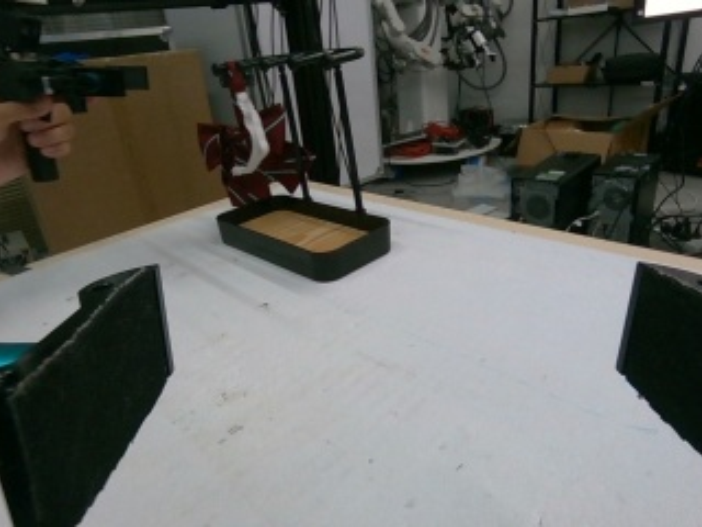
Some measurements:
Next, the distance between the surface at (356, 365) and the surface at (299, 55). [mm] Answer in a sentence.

The real-world distance between the surface at (356, 365) and the surface at (299, 55) is approximately 284mm.

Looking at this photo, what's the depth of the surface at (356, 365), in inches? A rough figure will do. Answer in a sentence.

The estimated depth of the surface at (356, 365) from the camera is 13in.

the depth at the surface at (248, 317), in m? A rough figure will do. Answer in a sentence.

The surface at (248, 317) lies at roughly 0.39m from the camera.

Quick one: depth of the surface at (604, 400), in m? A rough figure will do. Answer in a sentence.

Relative to the camera, the surface at (604, 400) sits at a depth of 0.27m.

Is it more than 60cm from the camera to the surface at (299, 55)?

No.

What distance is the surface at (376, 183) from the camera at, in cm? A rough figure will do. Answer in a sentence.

Looking through the camera, the surface at (376, 183) is about 297cm away.

